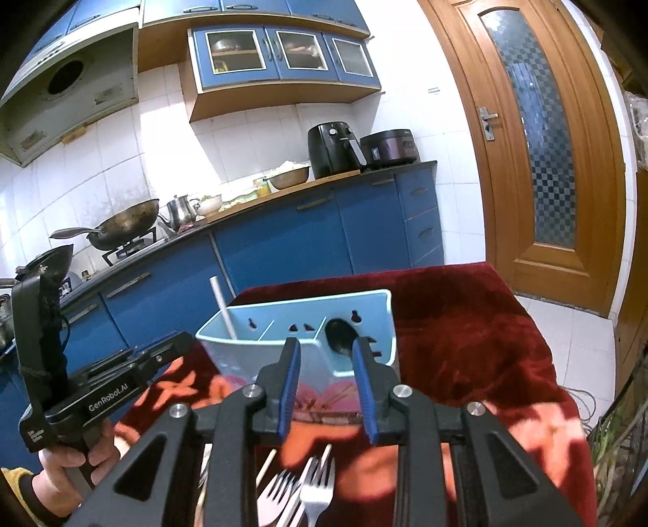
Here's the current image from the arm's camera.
I'm trying to figure out if the point at (183, 412) or the black spoon at (341, 336) is closer to the camera. Which?
=> The point at (183, 412).
Say how much deeper the point at (141, 297) sits than the point at (312, 333).
=> 29.9 centimeters.
is the point at (265, 256) nearer to camera compared to the point at (486, 183)
Answer yes or no.
=> Yes.
closer to camera: the point at (340, 163) or the point at (298, 189)?
=> The point at (298, 189).
What is the direct line distance between the black spoon at (341, 336) and the point at (340, 163)?
=> 105.0 centimeters.
Not the pixel distance, the real one: how far is the point at (298, 189) from the point at (312, 333)?
=> 61.7 centimeters.
